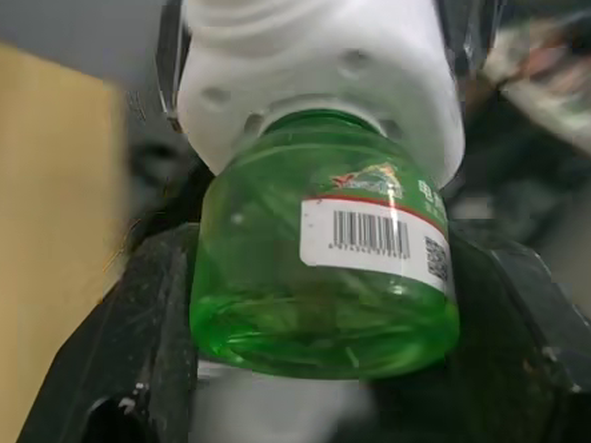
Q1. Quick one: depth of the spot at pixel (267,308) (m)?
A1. 0.070 m

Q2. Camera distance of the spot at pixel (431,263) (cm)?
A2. 7.4 cm

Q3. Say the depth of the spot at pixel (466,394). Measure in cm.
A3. 7.8 cm

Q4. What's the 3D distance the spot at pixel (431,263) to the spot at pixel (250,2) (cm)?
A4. 4.8 cm

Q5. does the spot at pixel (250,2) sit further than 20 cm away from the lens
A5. No

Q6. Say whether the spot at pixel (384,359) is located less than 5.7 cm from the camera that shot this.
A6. No

